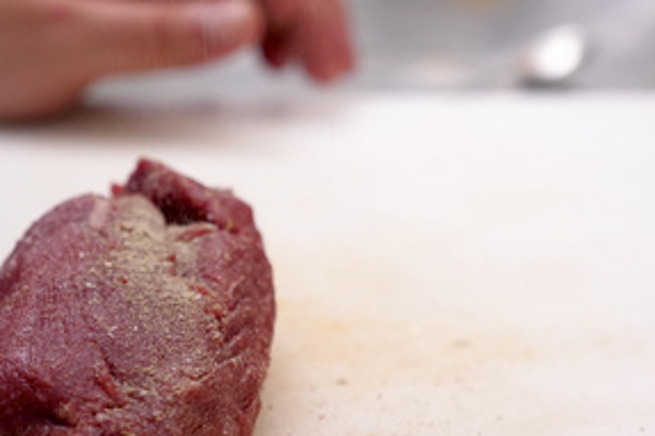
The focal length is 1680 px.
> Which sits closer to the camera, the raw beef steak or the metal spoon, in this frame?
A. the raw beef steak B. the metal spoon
A
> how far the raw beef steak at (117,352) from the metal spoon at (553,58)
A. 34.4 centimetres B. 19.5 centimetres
A
